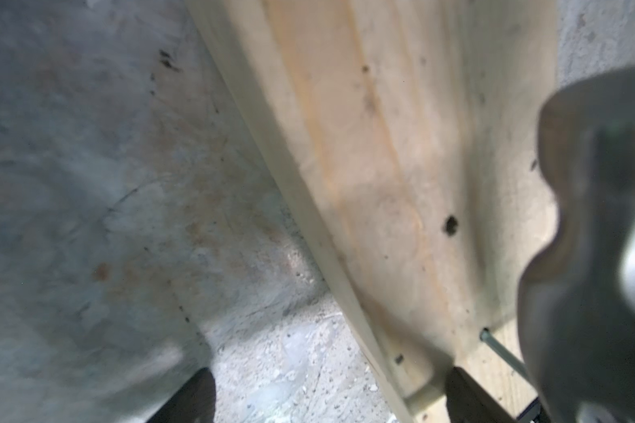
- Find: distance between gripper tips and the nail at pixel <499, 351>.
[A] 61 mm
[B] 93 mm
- A
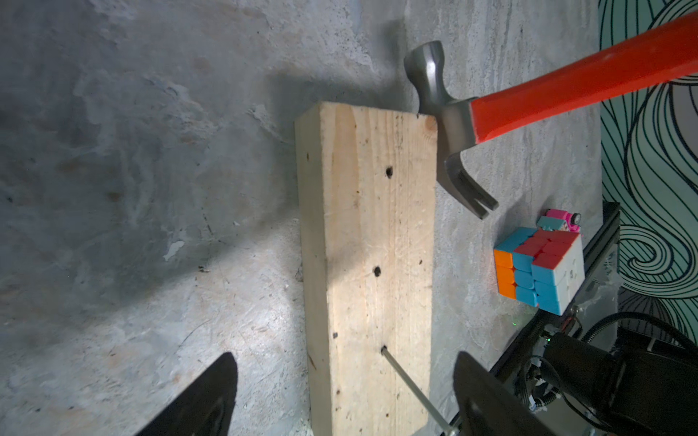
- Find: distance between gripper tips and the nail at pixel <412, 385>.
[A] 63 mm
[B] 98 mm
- A
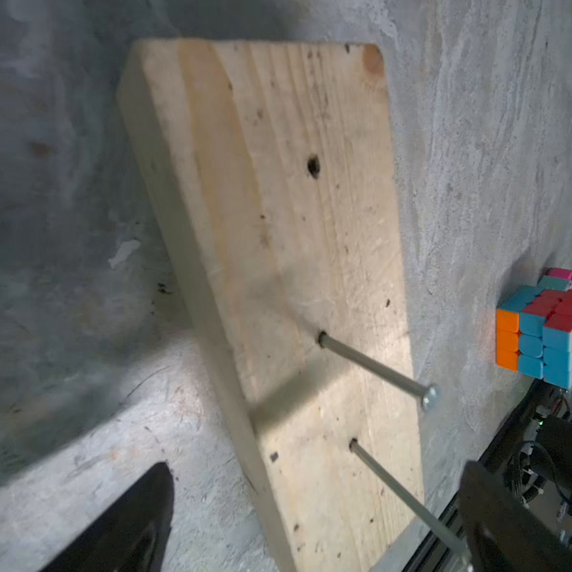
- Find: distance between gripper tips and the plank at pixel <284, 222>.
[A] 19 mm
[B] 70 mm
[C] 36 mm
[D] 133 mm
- B
